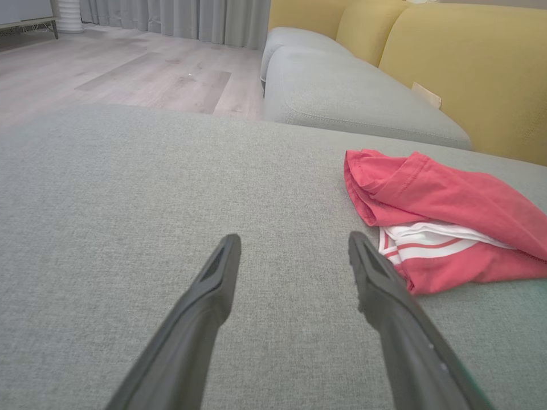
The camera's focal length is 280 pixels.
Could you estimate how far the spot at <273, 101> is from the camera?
That's 85.2 cm.
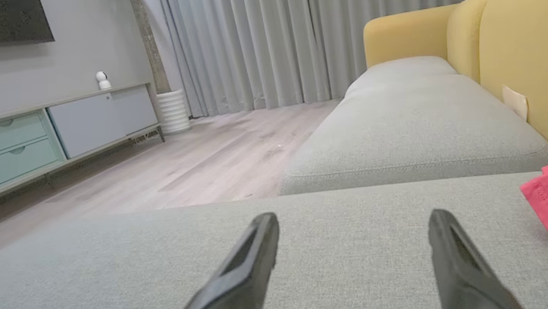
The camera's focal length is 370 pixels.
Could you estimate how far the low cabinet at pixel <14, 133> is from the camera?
That's 227.0 cm.
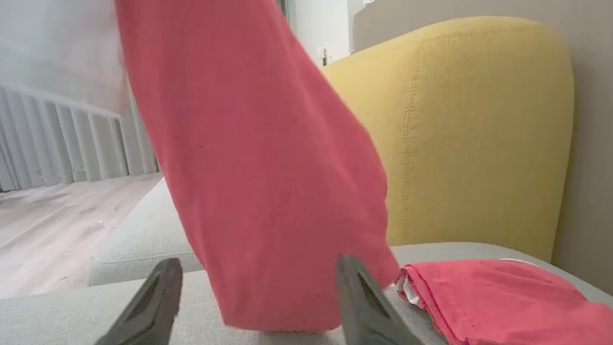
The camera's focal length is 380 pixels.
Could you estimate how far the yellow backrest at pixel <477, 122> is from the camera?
That's 65.0 cm.
